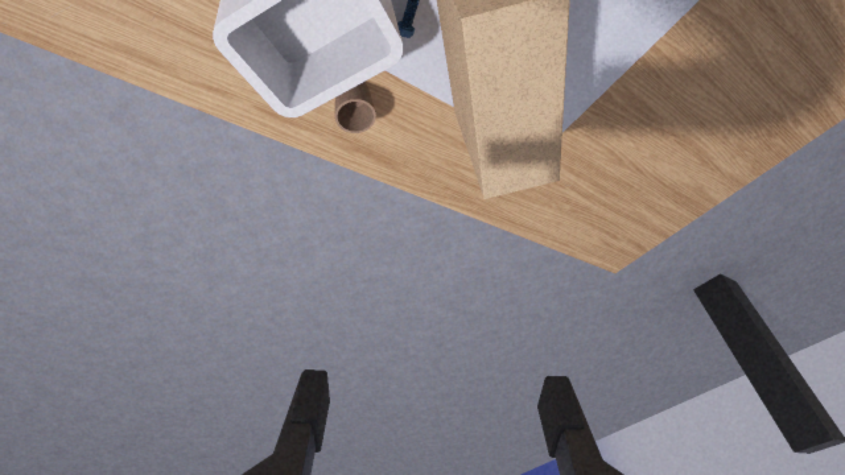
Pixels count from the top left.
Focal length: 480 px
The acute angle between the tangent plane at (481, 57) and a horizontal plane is 0°.
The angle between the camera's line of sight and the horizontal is 39°.
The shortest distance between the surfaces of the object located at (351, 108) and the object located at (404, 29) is 2 inches.
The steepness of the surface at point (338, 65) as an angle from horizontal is 90°.
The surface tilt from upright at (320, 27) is 90°.
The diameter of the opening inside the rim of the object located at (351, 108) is 1 inch.
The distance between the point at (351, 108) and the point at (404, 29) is 3 inches.
